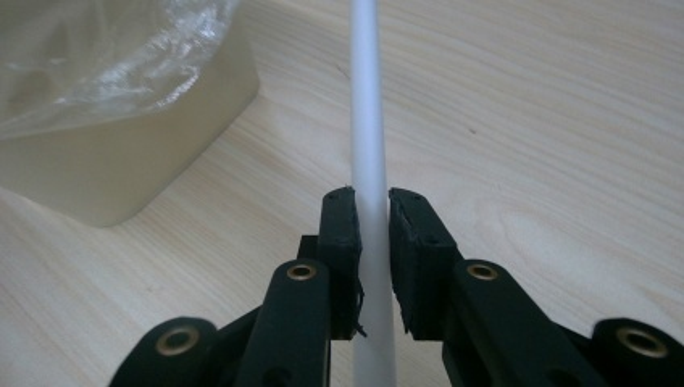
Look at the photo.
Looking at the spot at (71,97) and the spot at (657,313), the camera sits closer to the spot at (71,97).
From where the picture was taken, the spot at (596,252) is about 173 mm away.
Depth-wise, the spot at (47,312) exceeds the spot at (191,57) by 31 mm.
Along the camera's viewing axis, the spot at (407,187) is 195 mm out.
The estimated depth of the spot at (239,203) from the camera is 195 mm.
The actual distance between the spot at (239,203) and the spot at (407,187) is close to 93 mm.
